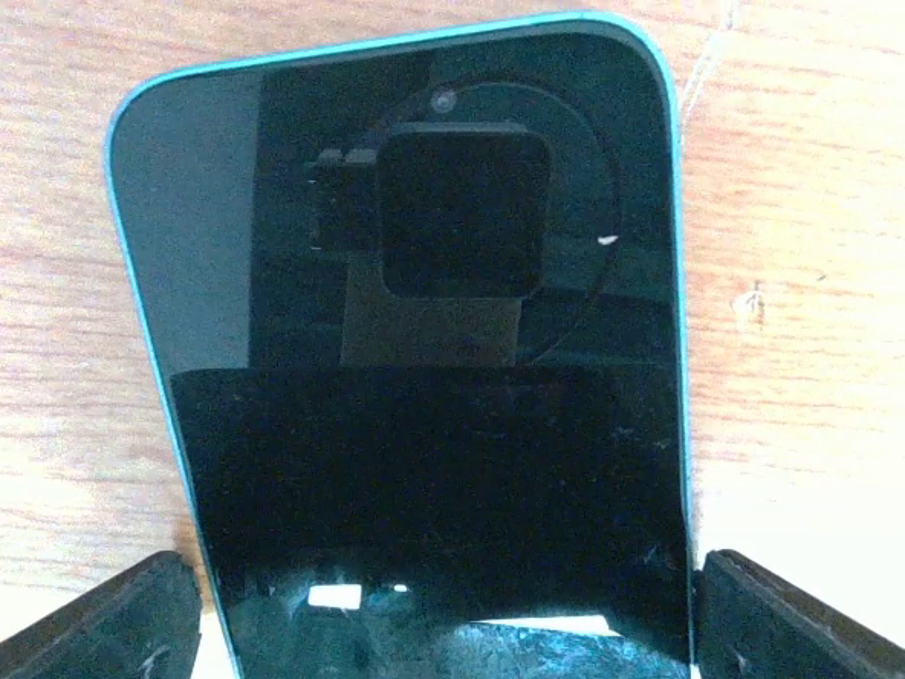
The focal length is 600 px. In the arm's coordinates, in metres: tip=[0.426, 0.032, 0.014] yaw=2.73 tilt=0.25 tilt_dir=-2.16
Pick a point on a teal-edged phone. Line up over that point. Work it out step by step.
Teal-edged phone: pixel (411, 306)
Spot straight below the gripper: (443, 587)
Gap right in the picture ≈ -0.004 m
Gap up in the picture ≈ 0.045 m
Picture right, in the arm's axes = (cos(yaw), sin(yaw)) = (cos(2.73), sin(2.73)) = (-0.916, 0.400)
Picture up, in the arm's axes = (-sin(yaw), cos(yaw)) = (-0.400, -0.916)
Move = gap right × picture right + gap up × picture up = -0.004 × (-0.916, 0.400) + 0.045 × (-0.400, -0.916) = (-0.014, -0.043) m
Target = tip + move = (0.426, 0.032) + (-0.014, -0.043) = (0.412, -0.011) m
Length of the move = √((-0.014)² + (-0.043)²) = 0.045 m
Lined up before the move (within 0.02 m)? 0.045 ≥ 0.02, so no
